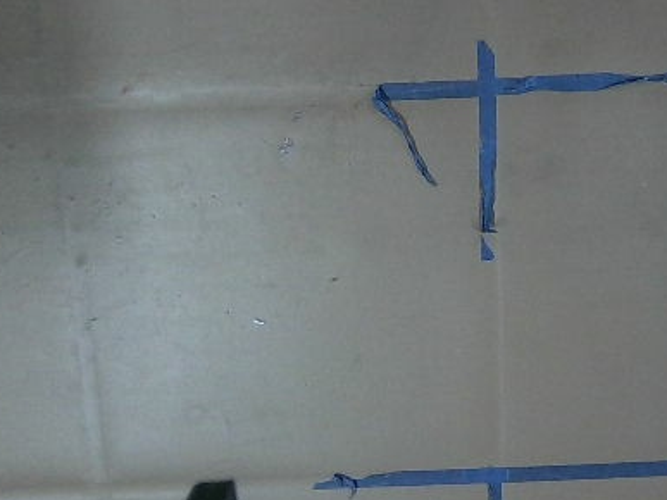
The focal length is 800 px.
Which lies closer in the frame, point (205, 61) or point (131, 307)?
point (205, 61)

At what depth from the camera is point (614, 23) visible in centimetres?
43.5

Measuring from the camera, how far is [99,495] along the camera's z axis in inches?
21.00

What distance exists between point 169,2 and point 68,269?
0.170 metres

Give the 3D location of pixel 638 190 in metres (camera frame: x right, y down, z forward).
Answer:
(0.179, -0.035, 0.455)

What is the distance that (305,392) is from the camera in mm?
504

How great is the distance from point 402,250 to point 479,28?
13.7 centimetres

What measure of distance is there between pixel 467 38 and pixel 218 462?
0.302m

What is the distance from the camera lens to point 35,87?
0.477 meters

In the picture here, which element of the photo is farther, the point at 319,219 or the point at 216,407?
the point at 216,407

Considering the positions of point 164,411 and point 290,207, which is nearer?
point 290,207

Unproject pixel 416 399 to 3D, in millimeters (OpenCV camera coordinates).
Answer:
(51, 92, 497)

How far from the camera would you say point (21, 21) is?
46.9cm

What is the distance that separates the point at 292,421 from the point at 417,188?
0.165 m

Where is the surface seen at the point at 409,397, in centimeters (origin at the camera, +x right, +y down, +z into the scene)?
(4.7, 9.1, 49.8)

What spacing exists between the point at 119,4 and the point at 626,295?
1.115ft

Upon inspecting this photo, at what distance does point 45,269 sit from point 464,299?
25.1cm

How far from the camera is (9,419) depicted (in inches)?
20.75

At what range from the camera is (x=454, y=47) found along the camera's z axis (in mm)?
447

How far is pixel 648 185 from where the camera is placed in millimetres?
453

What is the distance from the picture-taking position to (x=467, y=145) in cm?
45.9
